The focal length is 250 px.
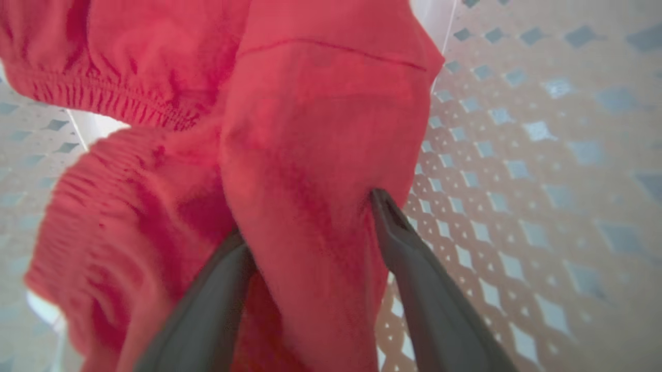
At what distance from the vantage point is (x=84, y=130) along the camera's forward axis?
0.459 feet

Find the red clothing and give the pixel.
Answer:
(310,128)

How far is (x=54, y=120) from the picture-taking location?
12.8cm

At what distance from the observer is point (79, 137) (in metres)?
0.139
